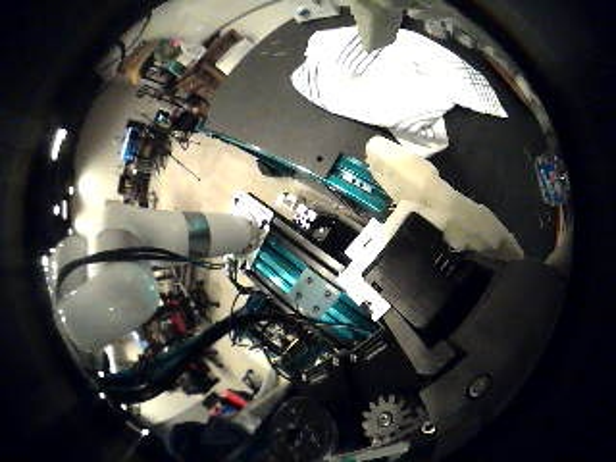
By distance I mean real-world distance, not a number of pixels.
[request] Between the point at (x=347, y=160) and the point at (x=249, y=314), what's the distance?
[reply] 18.9 inches
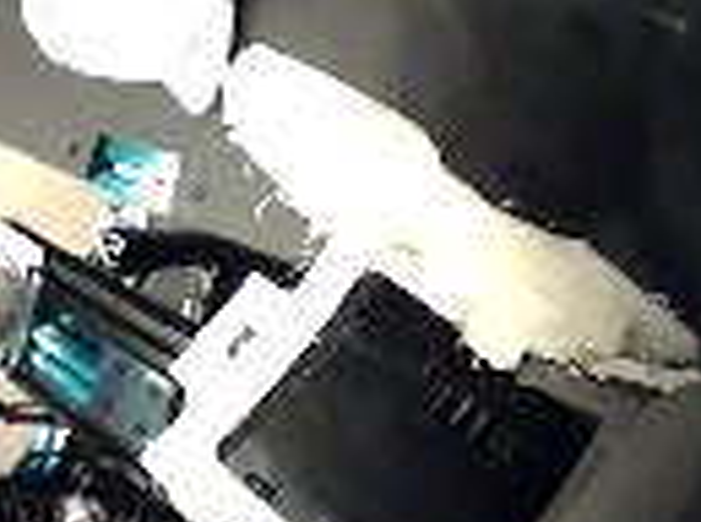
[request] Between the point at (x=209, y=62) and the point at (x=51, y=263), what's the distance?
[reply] 12.7 inches
